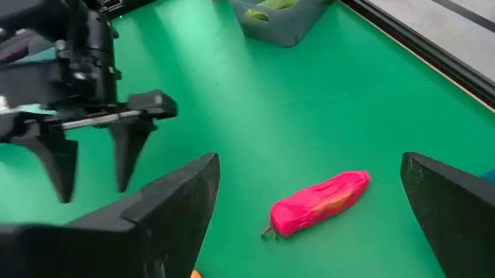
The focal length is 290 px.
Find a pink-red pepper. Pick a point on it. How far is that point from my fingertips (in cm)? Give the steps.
Where the fingertips would meet: at (309, 167), depth ≈ 10.9 cm
Pink-red pepper: at (319, 200), depth ≈ 31.1 cm
Ahead = object depth - fingertip depth = 31.1 - 10.9 = 20.2 cm
Right of the fingertips ≈ 3.1 cm
Down from the fingertips ≈ 7.0 cm
Distance = √(ahead² + right² + down²) = √(20.2² + 3.1² + 7.0²) = 21.6 cm
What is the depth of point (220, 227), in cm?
34.1
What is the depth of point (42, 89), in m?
0.245
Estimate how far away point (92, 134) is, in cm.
46.1
